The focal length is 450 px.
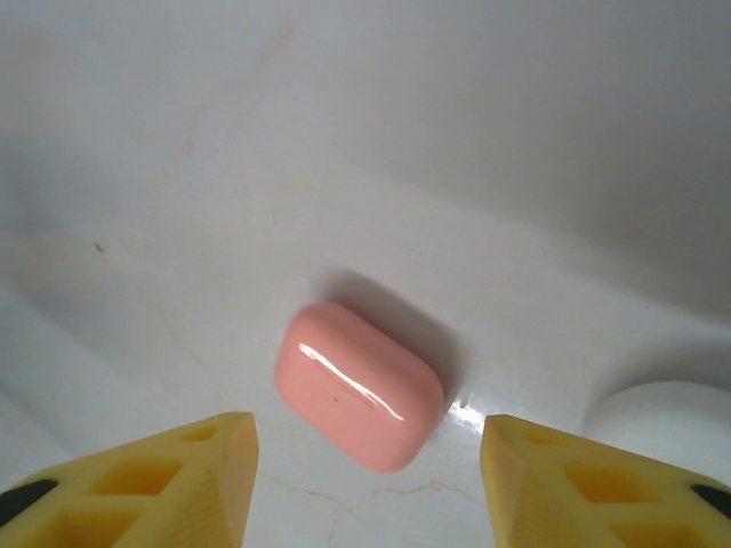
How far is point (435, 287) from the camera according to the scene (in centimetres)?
14.4

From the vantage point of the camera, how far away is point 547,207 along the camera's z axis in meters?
0.123

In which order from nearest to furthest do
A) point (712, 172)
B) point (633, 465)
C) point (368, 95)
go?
1. point (633, 465)
2. point (712, 172)
3. point (368, 95)

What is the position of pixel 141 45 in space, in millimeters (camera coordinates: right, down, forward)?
(-93, -95, 186)

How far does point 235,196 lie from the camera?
177mm

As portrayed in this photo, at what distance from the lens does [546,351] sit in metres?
0.131

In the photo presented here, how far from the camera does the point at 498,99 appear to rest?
0.404 ft

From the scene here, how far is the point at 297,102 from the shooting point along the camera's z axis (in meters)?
0.155

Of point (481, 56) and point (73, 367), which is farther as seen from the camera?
point (73, 367)

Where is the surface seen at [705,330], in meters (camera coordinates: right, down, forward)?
(0.086, 0.015, 0.111)

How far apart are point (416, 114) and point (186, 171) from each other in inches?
4.13

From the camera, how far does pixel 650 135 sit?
108mm

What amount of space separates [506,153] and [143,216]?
0.165 metres

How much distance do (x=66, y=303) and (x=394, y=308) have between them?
8.31 inches

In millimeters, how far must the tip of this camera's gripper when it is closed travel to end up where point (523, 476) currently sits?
33

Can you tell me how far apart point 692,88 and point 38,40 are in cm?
27.4

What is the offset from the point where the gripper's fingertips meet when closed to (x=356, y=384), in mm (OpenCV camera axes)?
(-3, 1, 47)

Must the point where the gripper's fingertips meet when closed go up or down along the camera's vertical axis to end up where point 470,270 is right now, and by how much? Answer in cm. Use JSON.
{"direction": "up", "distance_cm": 3.5}

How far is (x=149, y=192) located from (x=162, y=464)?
0.529ft

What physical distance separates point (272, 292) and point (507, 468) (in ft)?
0.394

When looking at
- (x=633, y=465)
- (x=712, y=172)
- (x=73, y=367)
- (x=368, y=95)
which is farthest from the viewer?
(x=73, y=367)

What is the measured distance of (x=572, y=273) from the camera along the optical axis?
0.123 m

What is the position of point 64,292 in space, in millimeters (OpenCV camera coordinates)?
(-172, 12, 257)

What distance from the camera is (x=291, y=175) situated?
0.531ft

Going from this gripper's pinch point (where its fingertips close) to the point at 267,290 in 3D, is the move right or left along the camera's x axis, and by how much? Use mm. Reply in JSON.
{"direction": "left", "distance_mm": 39}

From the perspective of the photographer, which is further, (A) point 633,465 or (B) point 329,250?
(B) point 329,250
